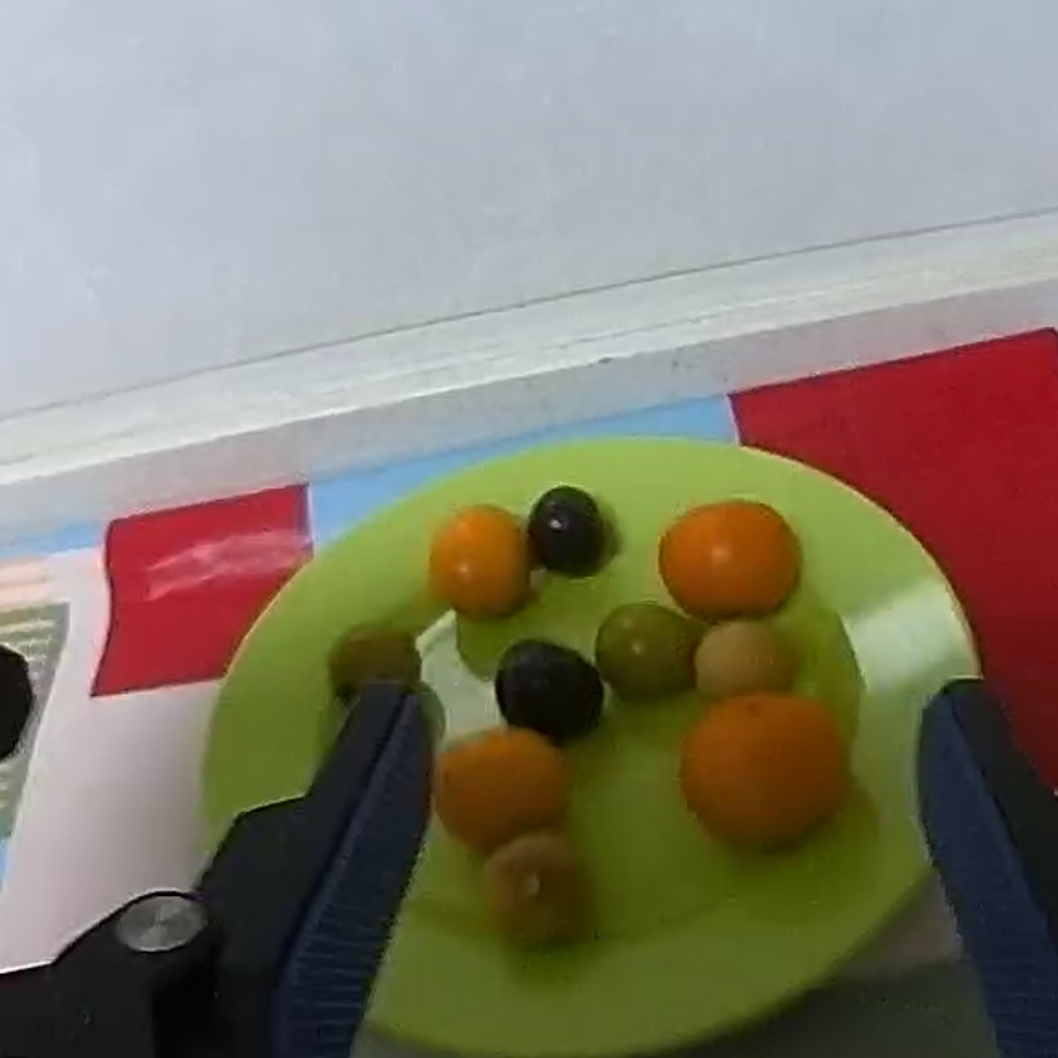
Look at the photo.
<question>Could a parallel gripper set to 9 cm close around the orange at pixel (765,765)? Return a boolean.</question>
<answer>true</answer>
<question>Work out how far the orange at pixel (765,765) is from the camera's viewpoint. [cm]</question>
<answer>~26.0 cm</answer>
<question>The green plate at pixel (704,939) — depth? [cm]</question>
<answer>~24.7 cm</answer>
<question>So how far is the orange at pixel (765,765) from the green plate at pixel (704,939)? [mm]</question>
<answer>~45 mm</answer>
